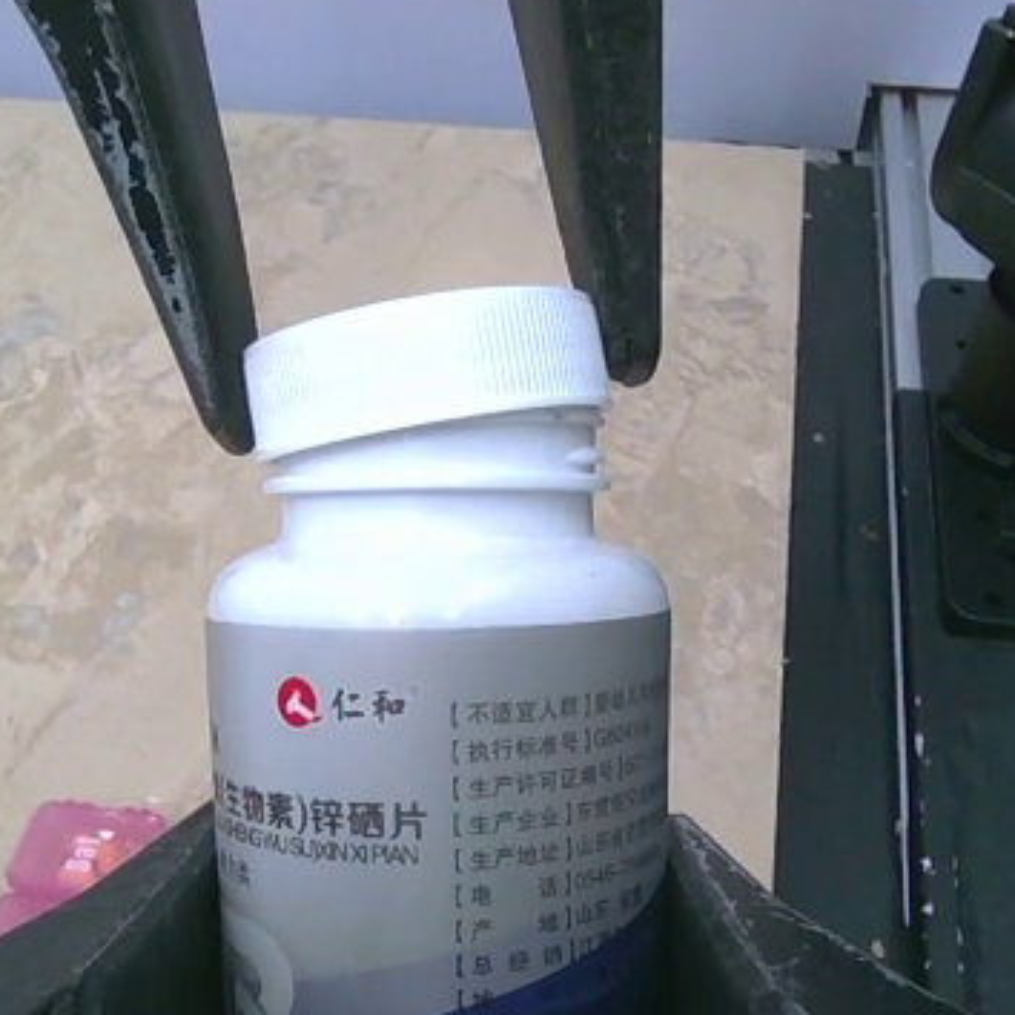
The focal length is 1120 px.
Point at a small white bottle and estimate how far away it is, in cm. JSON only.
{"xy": [442, 663], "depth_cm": 10.3}
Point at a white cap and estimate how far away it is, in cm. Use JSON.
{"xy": [468, 354], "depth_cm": 10.6}
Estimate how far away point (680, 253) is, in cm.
52.6
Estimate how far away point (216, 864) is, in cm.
12.5
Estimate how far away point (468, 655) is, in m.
0.103
